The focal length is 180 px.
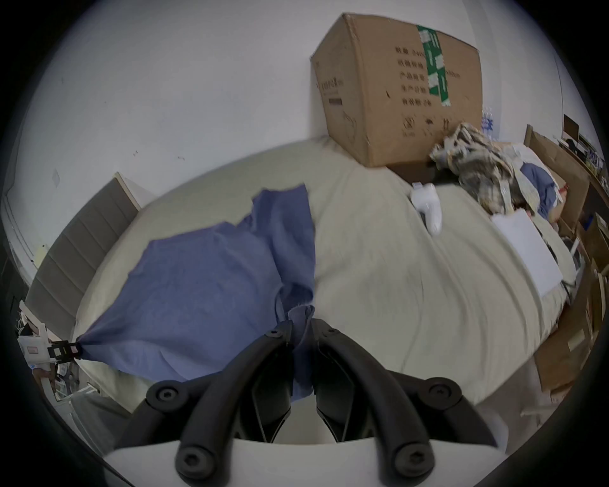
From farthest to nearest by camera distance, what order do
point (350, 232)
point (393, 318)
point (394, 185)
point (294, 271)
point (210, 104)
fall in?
1. point (210, 104)
2. point (394, 185)
3. point (350, 232)
4. point (294, 271)
5. point (393, 318)

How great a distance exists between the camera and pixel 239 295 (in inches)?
10.71

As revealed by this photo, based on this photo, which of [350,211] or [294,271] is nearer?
[294,271]

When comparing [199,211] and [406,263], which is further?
[199,211]

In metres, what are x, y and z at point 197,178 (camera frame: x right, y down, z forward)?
(-0.670, -0.412, 0.956)

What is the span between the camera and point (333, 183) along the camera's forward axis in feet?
1.571

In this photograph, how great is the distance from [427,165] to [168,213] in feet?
3.470

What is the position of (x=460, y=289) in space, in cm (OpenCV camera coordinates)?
(23.3, 6.9, 19.9)

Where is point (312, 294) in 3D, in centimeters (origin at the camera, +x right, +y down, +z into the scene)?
(1.2, 7.4, 25.9)

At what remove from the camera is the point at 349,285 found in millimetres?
257

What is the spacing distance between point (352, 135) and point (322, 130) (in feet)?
1.741

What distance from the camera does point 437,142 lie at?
0.455 meters

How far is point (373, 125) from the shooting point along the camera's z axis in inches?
16.93

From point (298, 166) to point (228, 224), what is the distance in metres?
0.362

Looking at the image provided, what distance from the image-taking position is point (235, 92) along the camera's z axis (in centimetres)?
70.9

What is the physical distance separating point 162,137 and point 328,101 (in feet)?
3.319

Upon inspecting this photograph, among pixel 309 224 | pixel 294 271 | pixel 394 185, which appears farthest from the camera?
pixel 394 185

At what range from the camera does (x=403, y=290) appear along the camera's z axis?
0.229 m

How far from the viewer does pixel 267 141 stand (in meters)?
0.947

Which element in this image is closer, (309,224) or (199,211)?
(309,224)

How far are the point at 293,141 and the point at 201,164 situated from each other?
603 mm

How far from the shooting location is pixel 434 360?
0.152 meters

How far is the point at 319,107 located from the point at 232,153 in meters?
0.588
